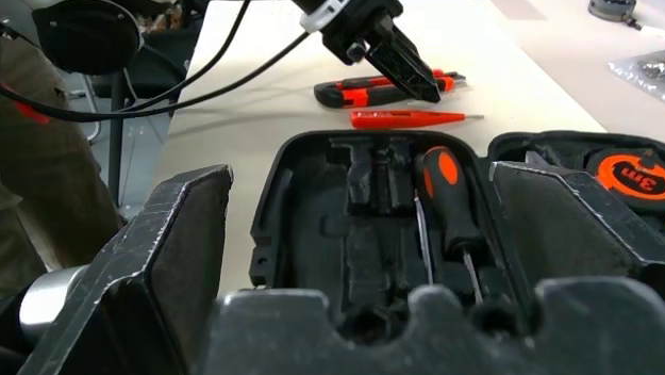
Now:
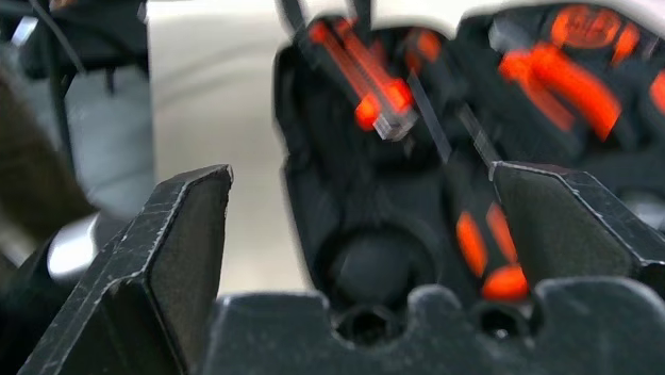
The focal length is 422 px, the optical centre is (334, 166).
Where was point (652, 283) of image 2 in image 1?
on the gripper
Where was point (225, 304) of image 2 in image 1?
on the gripper
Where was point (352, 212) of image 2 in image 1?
hidden
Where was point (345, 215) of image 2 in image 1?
hidden
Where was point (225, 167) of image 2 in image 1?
on the gripper
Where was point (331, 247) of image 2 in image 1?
out of view
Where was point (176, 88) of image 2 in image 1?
[183, 156]
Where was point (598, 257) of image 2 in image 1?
on the gripper
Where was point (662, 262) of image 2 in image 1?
on the gripper
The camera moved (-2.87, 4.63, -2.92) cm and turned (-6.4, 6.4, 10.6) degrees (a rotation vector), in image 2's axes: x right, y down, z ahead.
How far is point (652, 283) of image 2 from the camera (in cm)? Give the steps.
Match in image 1: it moves with the camera, so can't triangulate
Depth by eye ≈ 5.7 cm
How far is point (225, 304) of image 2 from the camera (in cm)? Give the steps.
Match in image 1: it moves with the camera, so can't triangulate
Depth by eye ≈ 5.0 cm
